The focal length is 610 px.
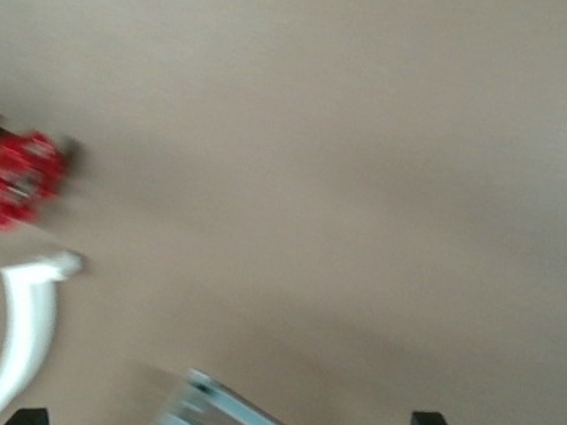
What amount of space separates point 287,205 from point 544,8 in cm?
15.0

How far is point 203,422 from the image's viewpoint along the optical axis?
0.993 feet

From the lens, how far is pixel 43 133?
30.8 centimetres

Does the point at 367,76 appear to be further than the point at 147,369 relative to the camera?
No

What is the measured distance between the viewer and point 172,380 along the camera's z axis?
33.2 cm

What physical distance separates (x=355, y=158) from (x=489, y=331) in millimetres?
112

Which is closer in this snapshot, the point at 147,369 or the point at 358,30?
the point at 358,30

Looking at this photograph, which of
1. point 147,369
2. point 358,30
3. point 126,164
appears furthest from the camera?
point 147,369

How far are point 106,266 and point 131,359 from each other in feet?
0.176

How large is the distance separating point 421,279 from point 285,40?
0.136 m

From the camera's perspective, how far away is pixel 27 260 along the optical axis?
0.324 metres

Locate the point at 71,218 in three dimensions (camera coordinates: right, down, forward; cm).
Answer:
(-11.1, 0.3, 31.7)

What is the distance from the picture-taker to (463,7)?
28.2 centimetres

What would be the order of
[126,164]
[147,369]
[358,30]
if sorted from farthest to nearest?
[147,369] → [126,164] → [358,30]

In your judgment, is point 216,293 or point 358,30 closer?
point 358,30

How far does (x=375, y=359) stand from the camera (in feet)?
1.052

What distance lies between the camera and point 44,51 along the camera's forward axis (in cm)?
30.0

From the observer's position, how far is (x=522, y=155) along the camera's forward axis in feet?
0.965

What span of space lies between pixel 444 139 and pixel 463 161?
1.4cm

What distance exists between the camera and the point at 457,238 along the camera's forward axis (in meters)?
0.304

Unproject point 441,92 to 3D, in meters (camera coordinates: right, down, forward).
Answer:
(0.075, -0.057, 0.291)

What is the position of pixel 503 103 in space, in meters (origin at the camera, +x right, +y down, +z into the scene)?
(0.103, -0.052, 0.290)

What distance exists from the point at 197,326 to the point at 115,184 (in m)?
0.086
